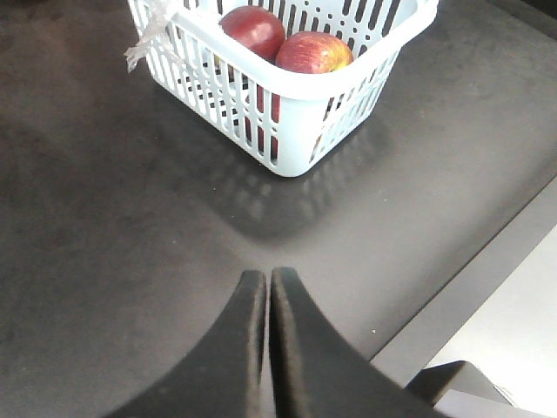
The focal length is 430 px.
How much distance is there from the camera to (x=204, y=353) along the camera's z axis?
0.248 feet

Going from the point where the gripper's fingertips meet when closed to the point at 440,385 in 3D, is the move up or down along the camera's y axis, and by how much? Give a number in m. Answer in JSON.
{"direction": "down", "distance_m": 0.105}

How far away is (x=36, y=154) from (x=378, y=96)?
35.5 cm

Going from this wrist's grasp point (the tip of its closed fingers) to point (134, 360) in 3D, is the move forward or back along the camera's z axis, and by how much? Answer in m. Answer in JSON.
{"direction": "forward", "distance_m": 0.211}

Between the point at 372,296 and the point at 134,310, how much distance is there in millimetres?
199

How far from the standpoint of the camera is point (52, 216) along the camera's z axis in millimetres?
396

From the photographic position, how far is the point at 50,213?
0.397 meters

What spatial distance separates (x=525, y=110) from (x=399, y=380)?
1.177 feet

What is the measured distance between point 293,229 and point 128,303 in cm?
15.6

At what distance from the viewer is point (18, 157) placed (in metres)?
0.432

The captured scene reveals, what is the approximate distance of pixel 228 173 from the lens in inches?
17.01

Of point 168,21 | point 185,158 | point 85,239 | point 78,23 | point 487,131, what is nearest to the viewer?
point 168,21

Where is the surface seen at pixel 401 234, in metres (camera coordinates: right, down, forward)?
(0.119, 0.040, 0.403)

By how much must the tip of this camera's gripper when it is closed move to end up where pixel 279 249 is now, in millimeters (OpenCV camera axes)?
(6, 22, 269)

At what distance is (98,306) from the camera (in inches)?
13.90

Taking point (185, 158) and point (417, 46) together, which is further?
point (417, 46)

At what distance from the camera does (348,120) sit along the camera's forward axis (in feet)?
1.393

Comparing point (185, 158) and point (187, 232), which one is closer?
point (187, 232)

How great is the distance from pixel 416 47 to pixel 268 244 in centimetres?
34.5

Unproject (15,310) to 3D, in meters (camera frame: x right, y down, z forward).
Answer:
(-0.208, 0.095, 0.348)

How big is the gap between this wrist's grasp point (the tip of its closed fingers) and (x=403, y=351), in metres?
0.255

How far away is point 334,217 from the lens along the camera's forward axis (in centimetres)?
41.1

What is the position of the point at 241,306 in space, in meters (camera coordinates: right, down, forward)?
(-0.007, 0.025, 0.093)

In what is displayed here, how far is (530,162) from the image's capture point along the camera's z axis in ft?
1.511

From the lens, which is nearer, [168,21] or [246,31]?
[168,21]

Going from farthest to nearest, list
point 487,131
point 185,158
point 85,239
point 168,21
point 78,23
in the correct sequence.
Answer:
point 78,23 → point 487,131 → point 185,158 → point 85,239 → point 168,21

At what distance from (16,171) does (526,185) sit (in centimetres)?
50.7
